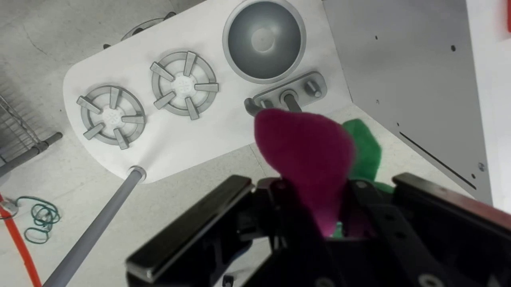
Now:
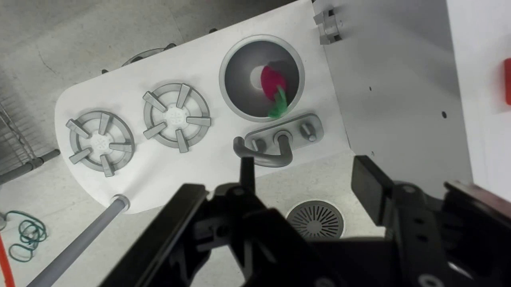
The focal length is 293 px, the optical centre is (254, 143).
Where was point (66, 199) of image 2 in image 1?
[74, 181]
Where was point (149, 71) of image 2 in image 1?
[153, 41]
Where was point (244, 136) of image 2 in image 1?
[252, 98]
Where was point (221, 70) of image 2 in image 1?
[224, 35]
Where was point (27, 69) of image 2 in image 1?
[17, 52]
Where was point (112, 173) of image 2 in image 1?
[127, 146]
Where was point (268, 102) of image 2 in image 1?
[271, 64]
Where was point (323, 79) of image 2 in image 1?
[323, 36]
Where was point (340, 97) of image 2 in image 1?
[341, 52]
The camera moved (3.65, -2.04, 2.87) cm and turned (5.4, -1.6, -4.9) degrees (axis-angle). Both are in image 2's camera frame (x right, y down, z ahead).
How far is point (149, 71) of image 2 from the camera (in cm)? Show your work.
Same point in image 1: (153, 41)
Lens distortion: small
With the camera's turn undone = (153, 41) rotated by (-5.4, 1.6, 4.9) degrees = (172, 64)
Disparity in x = 172 - 149 = 23 px
Pixels from centre = 172 - 254 = -82 px
Depth = (focal length * move right - pixels from centre * move ahead) / disparity = (293 * 3.65 - (-82) * 2.87) / 23 = (1069.45 - (-235.34)) / 23 = 1304.79 / 23 = 56.7 cm
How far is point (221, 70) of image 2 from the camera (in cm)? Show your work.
Same point in image 1: (224, 35)
Lens distortion: small
With the camera's turn undone = (224, 35) rotated by (-5.4, 1.6, 4.9) degrees = (241, 64)
Disparity in x = 241 - 221 = 20 px
Pixels from centre = 241 - 254 = -13 px
Depth = (focal length * move right - pixels from centre * move ahead) / disparity = (293 * 3.65 - (-13) * 2.87) / 20 = (1069.45 - (-37.31)) / 20 = 1106.76 / 20 = 55.3 cm
